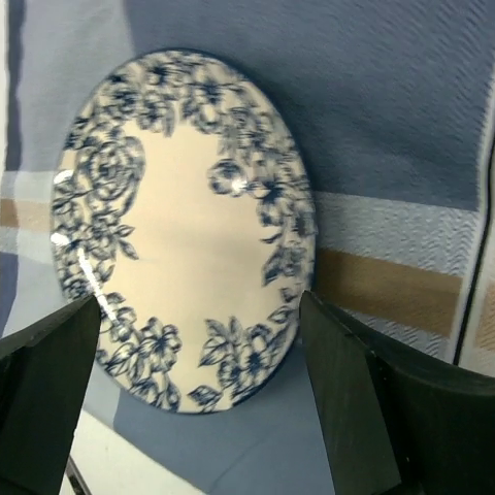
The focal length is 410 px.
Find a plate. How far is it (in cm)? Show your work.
Pixel: (183, 206)
Endpoints: (168, 410), (197, 53)
Span in the image = sqrt((197 - 168)^2 + (410 - 53)^2) = 358 px
True span ≈ 21.1 cm
Distance from the camera = focal length * true span / span in the image = 410 * 21.1 / 358 = 24.2 cm
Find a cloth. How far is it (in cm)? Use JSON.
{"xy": [391, 92], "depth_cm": 16.6}
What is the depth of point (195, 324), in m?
0.251
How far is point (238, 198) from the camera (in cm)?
22.2
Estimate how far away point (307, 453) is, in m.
0.214
